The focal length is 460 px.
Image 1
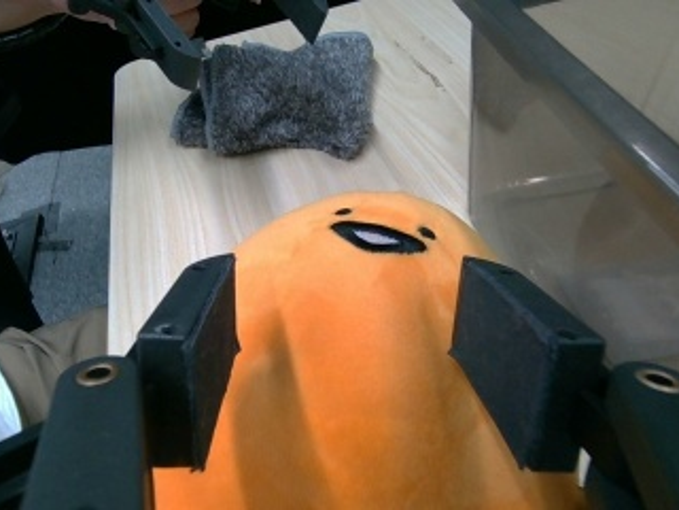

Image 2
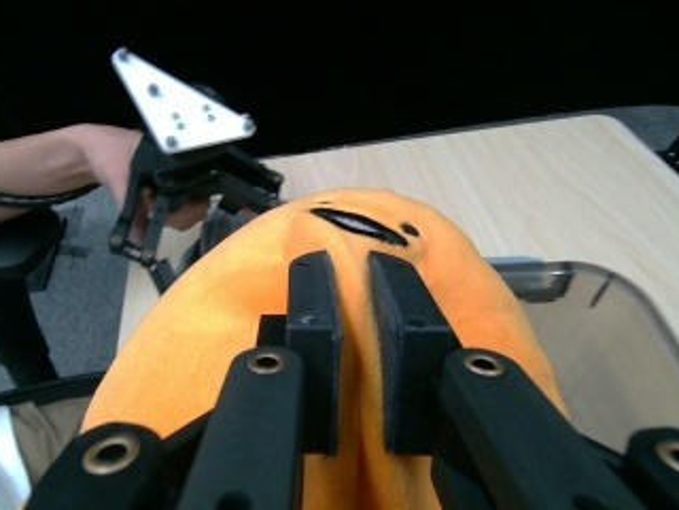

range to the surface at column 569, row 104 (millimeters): 1415
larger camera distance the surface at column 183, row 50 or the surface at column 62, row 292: surface at column 62, row 292
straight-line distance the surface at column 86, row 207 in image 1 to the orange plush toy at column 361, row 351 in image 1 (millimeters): 1497
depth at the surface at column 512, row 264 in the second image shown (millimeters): 291
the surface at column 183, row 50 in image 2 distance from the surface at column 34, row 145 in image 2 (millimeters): 769
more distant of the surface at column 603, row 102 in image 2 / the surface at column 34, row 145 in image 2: surface at column 603, row 102 in image 2
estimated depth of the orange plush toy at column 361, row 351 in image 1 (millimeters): 105
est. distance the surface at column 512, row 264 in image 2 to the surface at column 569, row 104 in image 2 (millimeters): 1337
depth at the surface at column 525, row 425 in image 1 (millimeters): 75
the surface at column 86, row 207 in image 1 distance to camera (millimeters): 1364
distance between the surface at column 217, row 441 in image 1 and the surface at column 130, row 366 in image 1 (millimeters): 32
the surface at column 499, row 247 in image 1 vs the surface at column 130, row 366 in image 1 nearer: surface at column 130, row 366 in image 1
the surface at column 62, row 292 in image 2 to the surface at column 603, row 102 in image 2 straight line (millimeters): 1694
